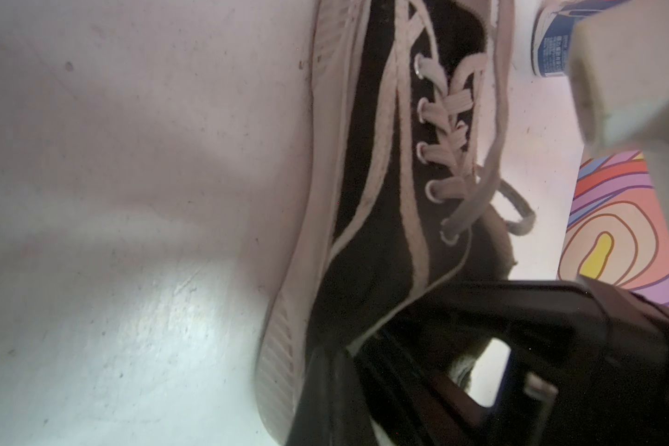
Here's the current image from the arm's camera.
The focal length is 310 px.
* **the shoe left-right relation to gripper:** Right
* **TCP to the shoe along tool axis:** 3 cm
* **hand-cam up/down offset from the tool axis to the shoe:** Up: 3 cm
